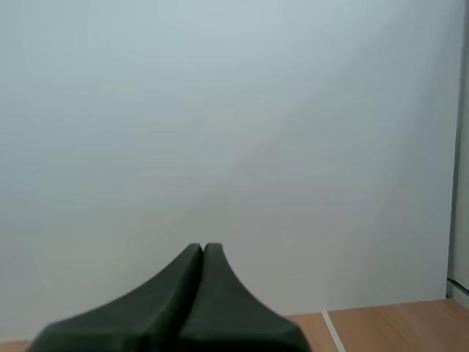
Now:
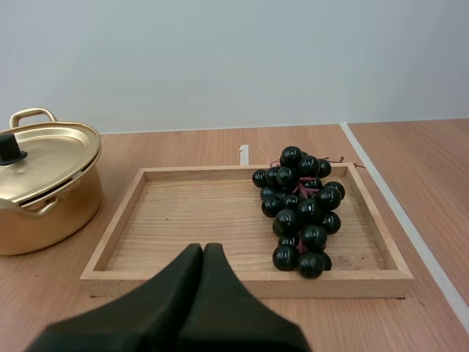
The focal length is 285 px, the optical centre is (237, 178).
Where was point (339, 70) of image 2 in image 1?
[313, 274]
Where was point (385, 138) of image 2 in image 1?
[357, 326]
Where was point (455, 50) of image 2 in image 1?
[391, 257]
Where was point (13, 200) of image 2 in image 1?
out of view
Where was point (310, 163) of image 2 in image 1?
out of view
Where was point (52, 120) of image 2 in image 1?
hidden
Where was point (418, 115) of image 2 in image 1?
[380, 300]
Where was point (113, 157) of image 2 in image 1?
out of view
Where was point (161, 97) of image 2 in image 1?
hidden
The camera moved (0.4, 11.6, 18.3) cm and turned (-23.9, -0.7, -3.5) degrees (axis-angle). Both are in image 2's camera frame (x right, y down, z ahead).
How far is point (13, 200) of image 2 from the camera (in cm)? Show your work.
In image 1: out of view, so can't triangulate
Estimated depth ~ 23.2 cm
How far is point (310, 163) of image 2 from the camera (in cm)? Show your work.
In image 1: out of view, so can't triangulate
Estimated depth ~ 26.5 cm
